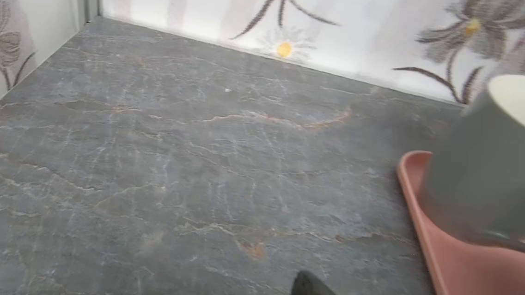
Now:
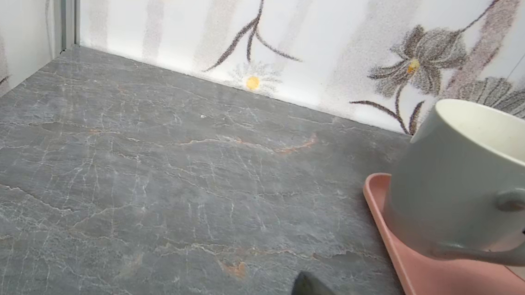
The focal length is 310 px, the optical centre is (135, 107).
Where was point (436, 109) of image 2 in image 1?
[488, 86]
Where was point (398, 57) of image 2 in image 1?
[454, 17]
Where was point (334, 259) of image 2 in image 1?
[358, 241]
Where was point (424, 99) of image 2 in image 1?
[482, 64]
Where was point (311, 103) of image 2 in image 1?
[348, 70]
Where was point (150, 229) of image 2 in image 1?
[170, 208]
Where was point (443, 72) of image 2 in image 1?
[510, 33]
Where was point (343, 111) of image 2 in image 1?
[385, 78]
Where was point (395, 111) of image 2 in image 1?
[446, 77]
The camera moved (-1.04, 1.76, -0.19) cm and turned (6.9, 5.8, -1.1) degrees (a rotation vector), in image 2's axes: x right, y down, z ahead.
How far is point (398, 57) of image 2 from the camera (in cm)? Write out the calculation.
In image 1: (454, 17)
Lens distortion: small, but non-square pixels can throw off triangulation
Depth by eye ≈ 41.2 cm
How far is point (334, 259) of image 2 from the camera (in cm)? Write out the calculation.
In image 1: (358, 241)
Lens distortion: small, but non-square pixels can throw off triangulation
Depth by eye ≈ 24.0 cm
